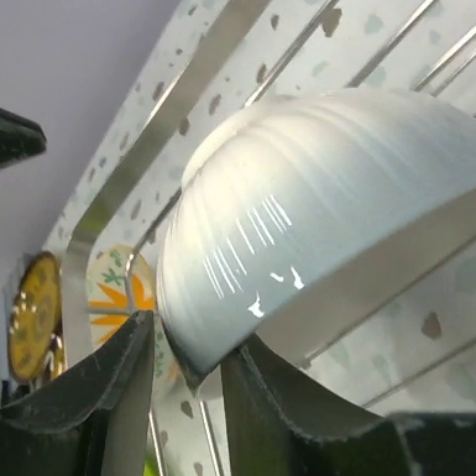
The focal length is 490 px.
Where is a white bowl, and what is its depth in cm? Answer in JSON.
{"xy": [320, 202], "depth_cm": 10.1}
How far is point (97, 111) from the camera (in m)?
0.554
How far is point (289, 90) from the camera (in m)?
0.308
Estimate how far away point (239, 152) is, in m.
0.121
